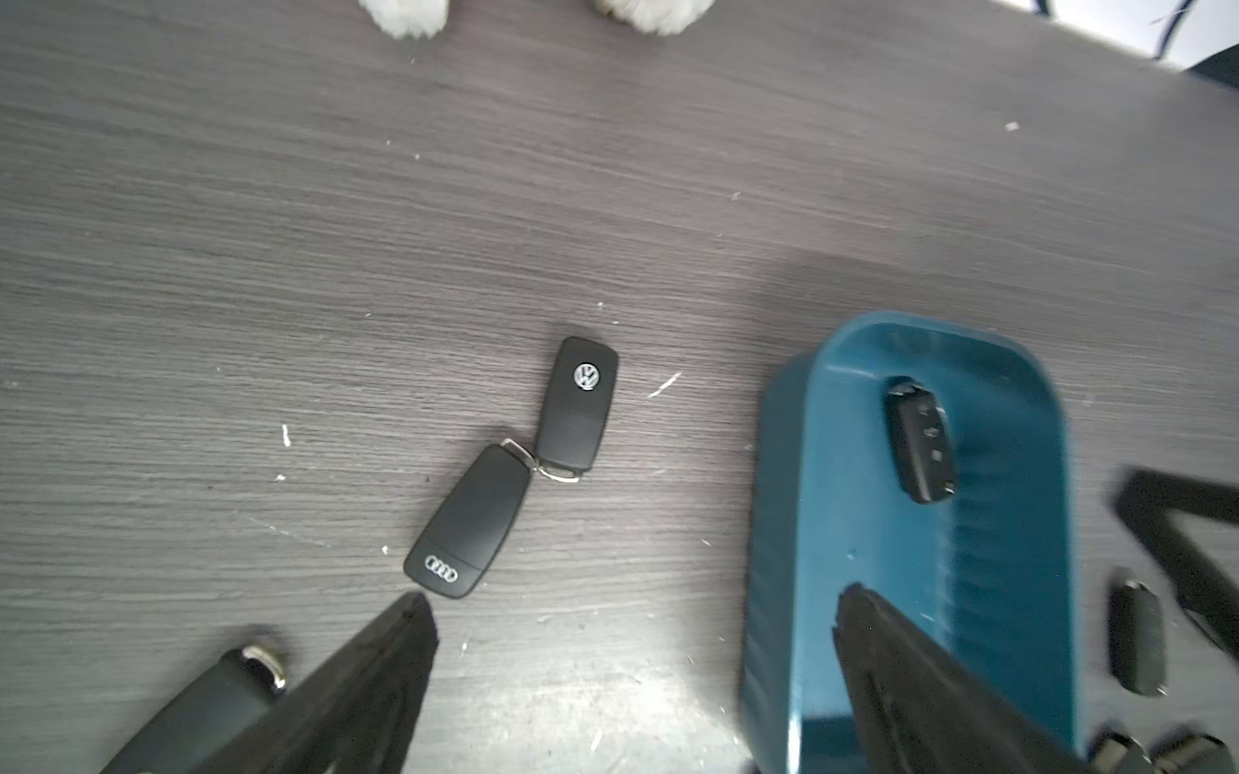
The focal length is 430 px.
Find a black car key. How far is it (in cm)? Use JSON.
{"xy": [574, 404], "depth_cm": 22.2}
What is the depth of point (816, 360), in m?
0.20
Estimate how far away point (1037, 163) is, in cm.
36.2
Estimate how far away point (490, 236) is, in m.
0.24
